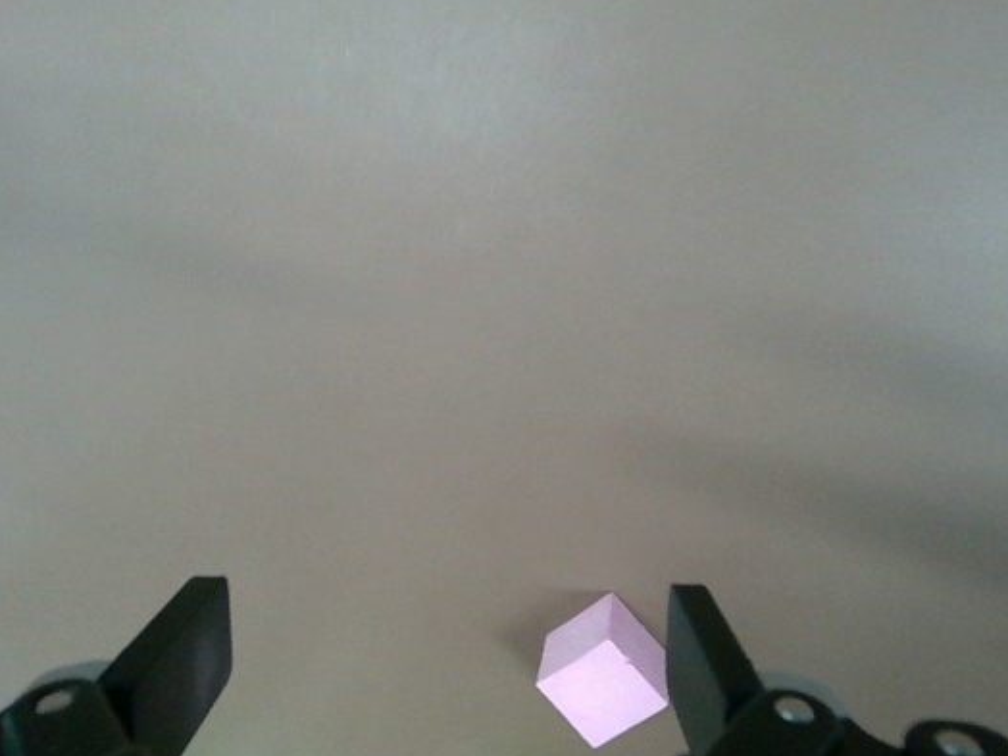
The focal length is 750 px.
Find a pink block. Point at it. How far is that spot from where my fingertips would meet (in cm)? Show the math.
Where the fingertips would meet: pixel (449, 623), depth ≈ 16.4 cm
Pink block: pixel (603, 664), depth ≈ 48.2 cm
Forward = object depth − fingertip depth = 48.2 − 16.4 = 31.8 cm
Right of the fingertips ≈ 7.9 cm
Down from the fingertips ≈ 14.8 cm
Total distance = √(forward² + right² + down²) = √(31.8² + 7.9² + 14.8²) = 36.0 cm
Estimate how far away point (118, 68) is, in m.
0.530
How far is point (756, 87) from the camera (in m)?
0.453
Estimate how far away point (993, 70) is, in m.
0.426
